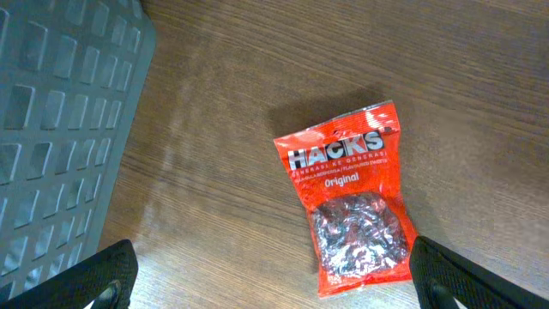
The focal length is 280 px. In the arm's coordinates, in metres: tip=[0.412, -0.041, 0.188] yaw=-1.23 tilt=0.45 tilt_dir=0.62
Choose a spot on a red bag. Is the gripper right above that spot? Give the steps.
Red bag: pixel (340, 154)
Going straight down, the gripper lands at: (298, 186)
Offset right in the picture ≈ 0.039 m
Offset up in the picture ≈ 0.031 m
Picture right, in the arm's axes = (cos(yaw), sin(yaw)) = (cos(-1.23), sin(-1.23)) = (0.334, -0.942)
Picture up, in the arm's axes = (-sin(yaw), cos(yaw)) = (0.942, 0.334)
Move = offset right · picture right + offset up · picture up = 0.039 · (0.334, -0.942) + 0.031 · (0.942, 0.334) = (0.042, -0.026) m
New position = tip + move = (0.412, -0.041) + (0.042, -0.026) = (0.454, -0.067) m
Distance to move = √(0.042² + (-0.026)²) = 0.049 m
Lined up (within 0.02 m)? 0.049 ≥ 0.02, so no
